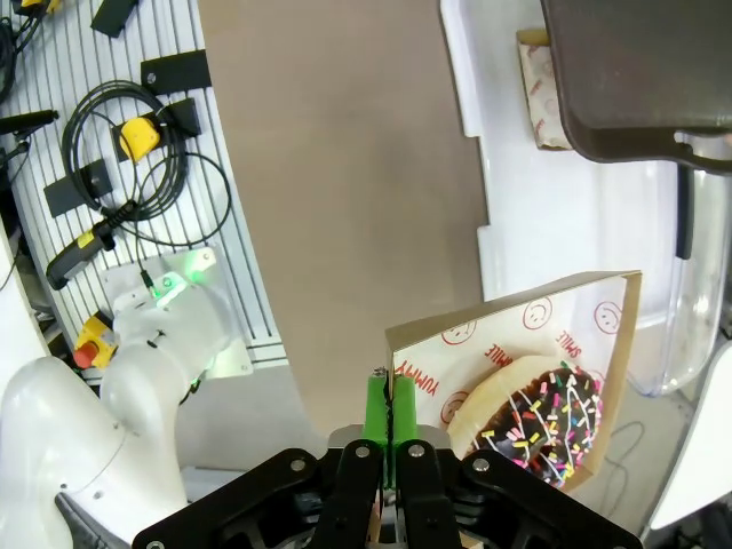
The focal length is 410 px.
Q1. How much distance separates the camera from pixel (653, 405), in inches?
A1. about 67.1in

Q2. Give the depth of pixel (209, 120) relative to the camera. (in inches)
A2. about 21.5in

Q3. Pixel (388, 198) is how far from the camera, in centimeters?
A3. about 45.2cm

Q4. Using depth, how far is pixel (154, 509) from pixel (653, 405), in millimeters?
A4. about 2197mm

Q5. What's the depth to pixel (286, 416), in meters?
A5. about 1.734m

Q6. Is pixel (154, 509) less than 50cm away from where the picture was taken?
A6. yes

